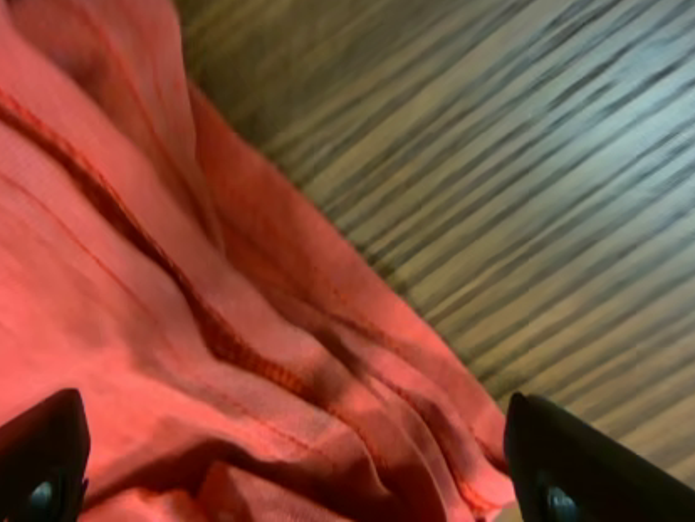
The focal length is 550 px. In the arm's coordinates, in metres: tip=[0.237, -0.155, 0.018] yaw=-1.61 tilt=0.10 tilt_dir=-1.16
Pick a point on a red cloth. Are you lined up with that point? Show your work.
Red cloth: pixel (47, 239)
Spot straight below the gripper: (298, 341)
Gap right in the image ≈ -0.047 m
Gap up in the image ≈ 0.026 m
Image right, in the arm's axes = (cos(yaw), sin(yaw)) = (cos(-1.61), sin(-1.61)) = (-0.039, -0.999)
Image up, in the arm's axes = (-sin(yaw), cos(yaw)) = (0.999, -0.039)
Move = gap right × image right + gap up × image up = -0.047 × (-0.039, -0.999) + 0.026 × (0.999, -0.039) = (0.028, 0.046) m
Target = tip + move = (0.237, -0.155) + (0.028, 0.046) = (0.265, -0.109) m
Length of the move = √(0.028² + 0.046²) = 0.054 m
Lined up (within 0.02 m)? 0.054 ≥ 0.02, so no
